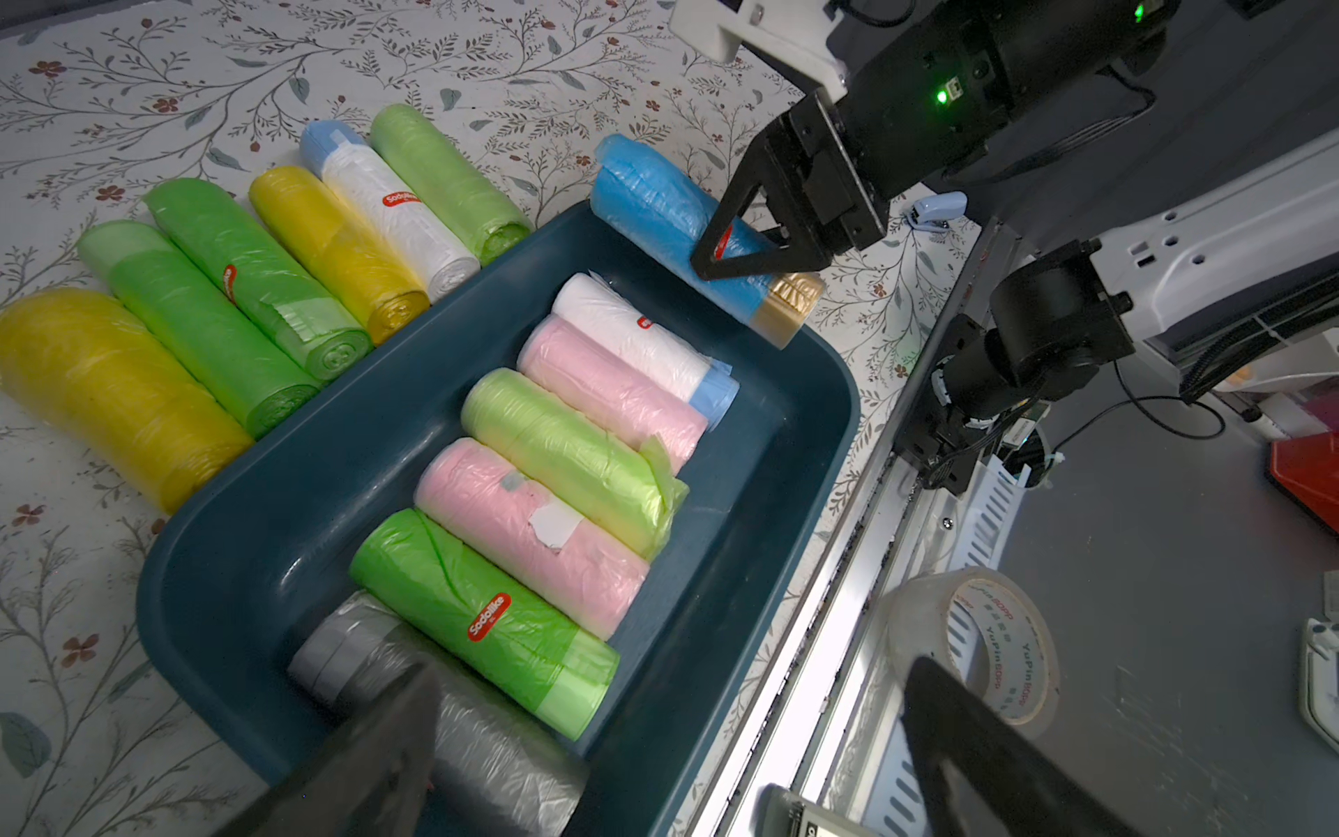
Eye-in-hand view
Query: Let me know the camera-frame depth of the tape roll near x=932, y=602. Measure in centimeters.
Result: 31 centimeters.
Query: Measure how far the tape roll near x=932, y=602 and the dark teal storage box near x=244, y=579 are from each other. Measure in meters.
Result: About 0.40 meters apart.
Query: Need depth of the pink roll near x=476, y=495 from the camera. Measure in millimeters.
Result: It's about 252 millimeters away.
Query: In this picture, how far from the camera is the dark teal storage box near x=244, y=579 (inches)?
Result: It's 9 inches away.
